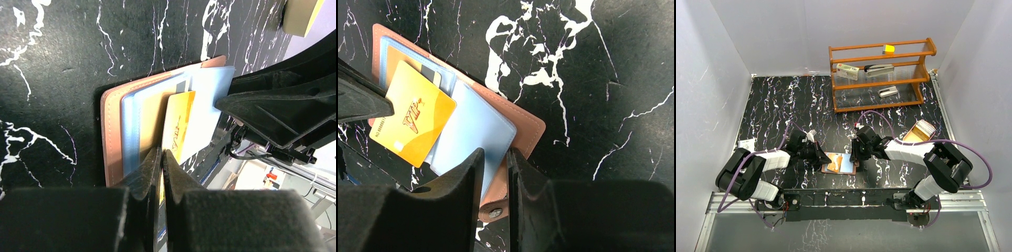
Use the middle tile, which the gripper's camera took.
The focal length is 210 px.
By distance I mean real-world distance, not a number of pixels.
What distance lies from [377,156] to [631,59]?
0.912 feet

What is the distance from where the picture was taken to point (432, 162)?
198 mm

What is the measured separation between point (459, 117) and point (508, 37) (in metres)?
0.069

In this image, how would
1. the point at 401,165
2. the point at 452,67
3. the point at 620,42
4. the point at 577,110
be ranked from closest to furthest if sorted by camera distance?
the point at 620,42, the point at 577,110, the point at 452,67, the point at 401,165

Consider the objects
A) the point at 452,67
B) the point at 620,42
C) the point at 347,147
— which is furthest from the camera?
the point at 347,147

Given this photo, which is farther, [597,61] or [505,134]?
[505,134]

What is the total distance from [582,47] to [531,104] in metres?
0.045

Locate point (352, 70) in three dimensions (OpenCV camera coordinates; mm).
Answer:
(-121, -45, 160)

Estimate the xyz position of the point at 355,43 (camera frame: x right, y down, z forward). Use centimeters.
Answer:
(-14.1, -7.9, 19.1)

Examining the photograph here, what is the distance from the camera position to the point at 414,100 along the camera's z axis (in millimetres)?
164

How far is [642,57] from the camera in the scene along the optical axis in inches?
3.92

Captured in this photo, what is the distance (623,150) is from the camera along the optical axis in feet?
0.395

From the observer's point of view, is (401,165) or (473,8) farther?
(401,165)

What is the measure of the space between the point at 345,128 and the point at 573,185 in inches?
12.54

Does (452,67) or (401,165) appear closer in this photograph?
(452,67)

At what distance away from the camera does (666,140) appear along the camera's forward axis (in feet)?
0.356

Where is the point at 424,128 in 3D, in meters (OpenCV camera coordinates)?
(-0.069, 0.001, 0.174)

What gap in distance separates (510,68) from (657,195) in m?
0.112

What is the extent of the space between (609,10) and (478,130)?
10.5cm

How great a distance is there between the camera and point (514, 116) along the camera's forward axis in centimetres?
14.3

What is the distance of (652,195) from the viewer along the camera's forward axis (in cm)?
3.4

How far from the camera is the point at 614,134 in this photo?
0.119 meters

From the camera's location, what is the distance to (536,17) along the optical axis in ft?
0.373
